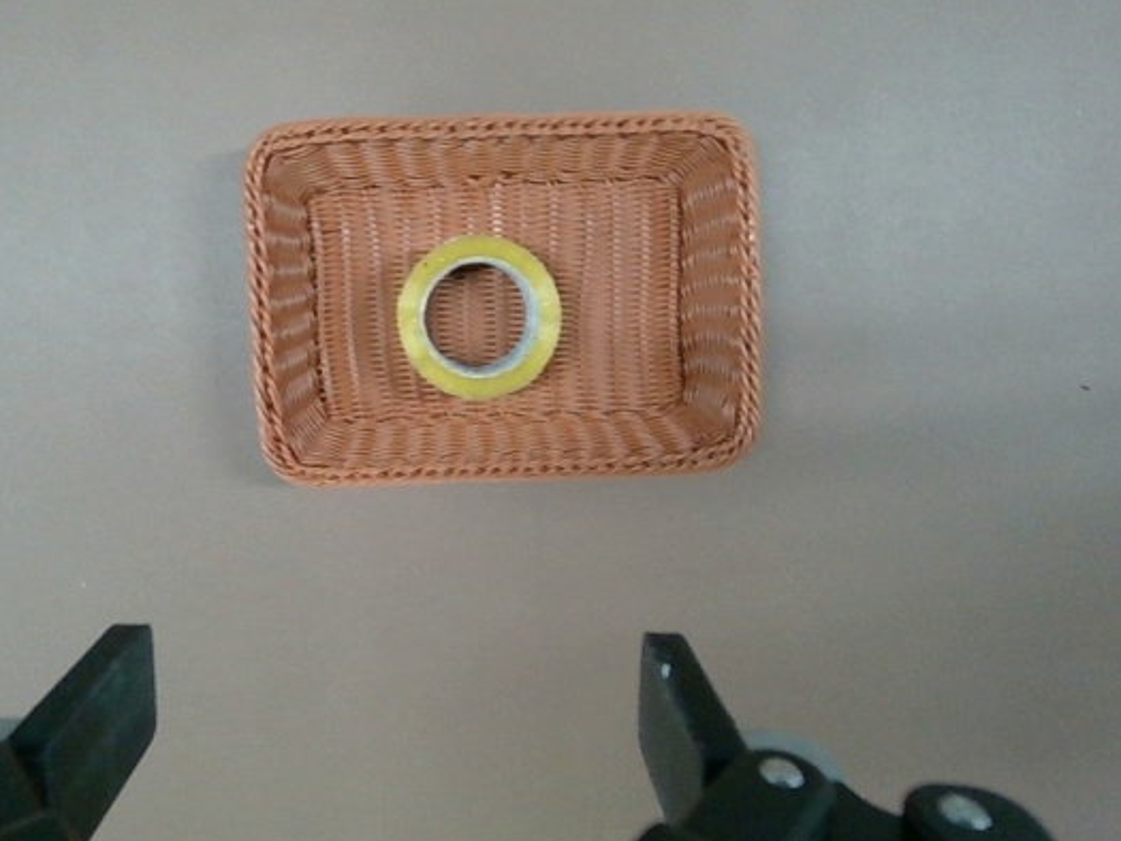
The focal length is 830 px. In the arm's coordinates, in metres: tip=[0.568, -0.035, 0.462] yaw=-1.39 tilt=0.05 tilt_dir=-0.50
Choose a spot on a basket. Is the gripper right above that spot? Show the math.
Basket: pixel (498, 129)
Where the gripper would land: (420, 417)
Gap right in the picture ~ 0.057 m
Gap up in the picture ~ 0.199 m
Picture right, in the arm's axes = (cos(yaw), sin(yaw)) = (cos(-1.39), sin(-1.39)) = (0.180, -0.984)
Picture up, in the arm's axes = (-sin(yaw), cos(yaw)) = (0.984, 0.180)
Move = gap right * picture right + gap up * picture up = 0.057 * (0.180, -0.984) + 0.199 * (0.984, 0.180) = (0.206, -0.020) m
Goal = tip + move = (0.568, -0.035) + (0.206, -0.020) = (0.774, -0.055) m
Length of the move = sqrt(0.206**2 + (-0.020)**2) = 0.207 m
Lined up (within 0.02 m)? 0.207 >= 0.02, so no
